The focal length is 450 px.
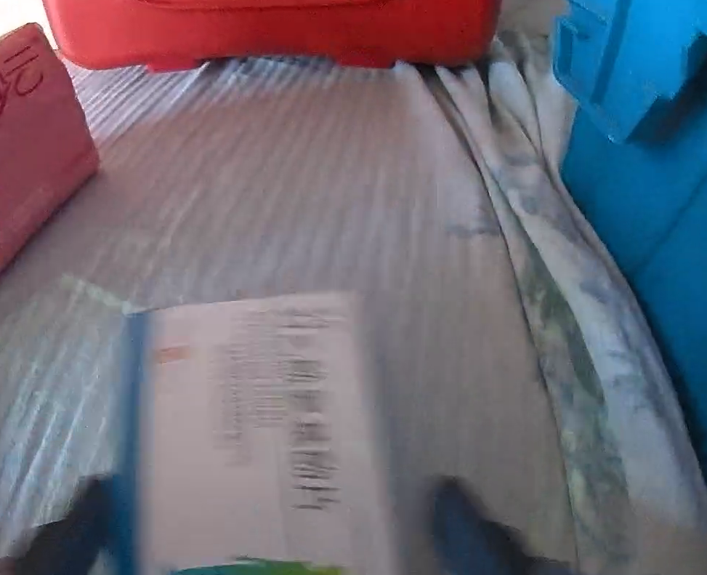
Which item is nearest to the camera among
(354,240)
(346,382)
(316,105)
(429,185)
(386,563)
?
(386,563)

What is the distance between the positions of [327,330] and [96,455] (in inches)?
3.05

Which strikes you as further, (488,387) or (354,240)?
(354,240)

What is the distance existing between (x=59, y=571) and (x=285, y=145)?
18.8cm

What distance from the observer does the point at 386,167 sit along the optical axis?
195 mm

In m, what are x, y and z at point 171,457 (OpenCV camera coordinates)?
(-0.044, 0.041, 0.096)

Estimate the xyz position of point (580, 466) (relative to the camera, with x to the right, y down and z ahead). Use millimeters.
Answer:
(71, 50, 116)

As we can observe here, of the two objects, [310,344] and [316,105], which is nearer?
[310,344]

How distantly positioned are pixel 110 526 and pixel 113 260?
0.337 ft

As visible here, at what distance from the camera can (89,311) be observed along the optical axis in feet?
0.452

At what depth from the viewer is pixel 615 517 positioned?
3.96 inches

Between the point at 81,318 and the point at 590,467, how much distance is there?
175mm

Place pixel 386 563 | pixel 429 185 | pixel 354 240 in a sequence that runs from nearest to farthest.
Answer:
pixel 386 563 → pixel 354 240 → pixel 429 185

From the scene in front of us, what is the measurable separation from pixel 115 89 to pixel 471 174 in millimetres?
222

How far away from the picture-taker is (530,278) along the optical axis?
155mm

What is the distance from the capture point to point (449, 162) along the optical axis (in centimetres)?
19.9

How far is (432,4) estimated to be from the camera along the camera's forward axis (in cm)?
21.3

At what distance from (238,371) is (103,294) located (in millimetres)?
69

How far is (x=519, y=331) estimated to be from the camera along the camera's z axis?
147mm

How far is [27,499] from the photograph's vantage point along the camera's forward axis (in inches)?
3.74

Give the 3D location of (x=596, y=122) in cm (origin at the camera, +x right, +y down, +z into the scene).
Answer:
(6.8, -4.7, 10.5)

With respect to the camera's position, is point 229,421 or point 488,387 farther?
point 488,387

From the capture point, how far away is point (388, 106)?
23.0 centimetres
